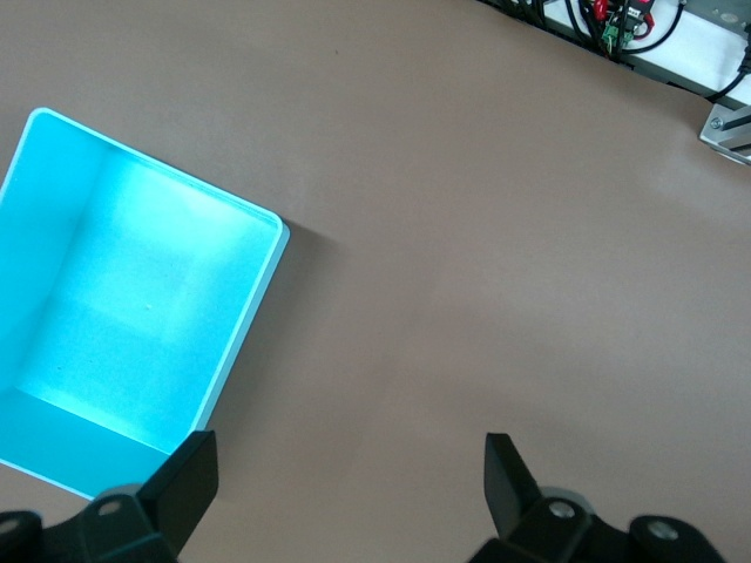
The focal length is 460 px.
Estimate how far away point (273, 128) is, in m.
0.50
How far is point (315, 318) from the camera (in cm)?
51.6
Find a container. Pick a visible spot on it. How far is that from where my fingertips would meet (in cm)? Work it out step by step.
Where the fingertips would meet: at (350, 458), depth: about 16.4 cm
Container: at (129, 306), depth: about 51.1 cm
Forward = object depth - fingertip depth = 51.1 - 16.4 = 34.7 cm
Right of the fingertips: about -27.2 cm
Down from the fingertips: about -3.9 cm
Straight-line distance = sqrt(forward^2 + right^2 + down^2) = sqrt(34.7^2 + (-27.2)^2 + (-3.9)^2) = 44.3 cm
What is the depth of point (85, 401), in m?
0.52
